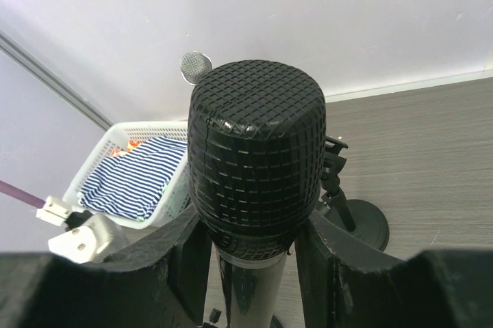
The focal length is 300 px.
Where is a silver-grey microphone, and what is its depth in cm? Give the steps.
Pixel: (196, 65)
Endpoints: (183, 76), (206, 55)
Apparent size = sqrt((206 - 183)^2 + (76 - 55)^2) = 31 px
Real size ≈ 4.6 cm
Depth = focal length * real size / apparent size = 300 * 4.6 / 31 = 44.5 cm
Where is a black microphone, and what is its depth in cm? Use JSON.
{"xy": [256, 138], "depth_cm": 6.6}
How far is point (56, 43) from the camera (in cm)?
73.9
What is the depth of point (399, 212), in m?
0.485
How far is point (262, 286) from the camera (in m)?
0.121
